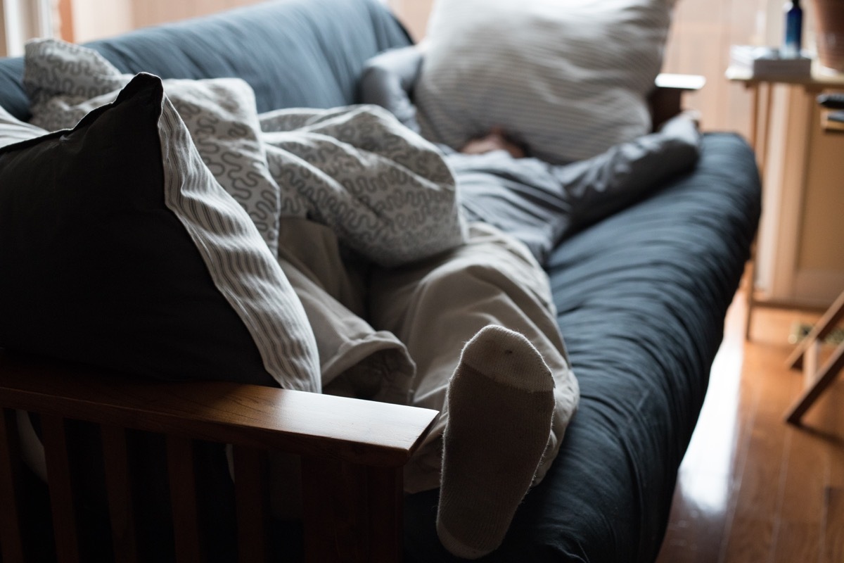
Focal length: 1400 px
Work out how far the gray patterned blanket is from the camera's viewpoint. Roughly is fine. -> 2.2 m
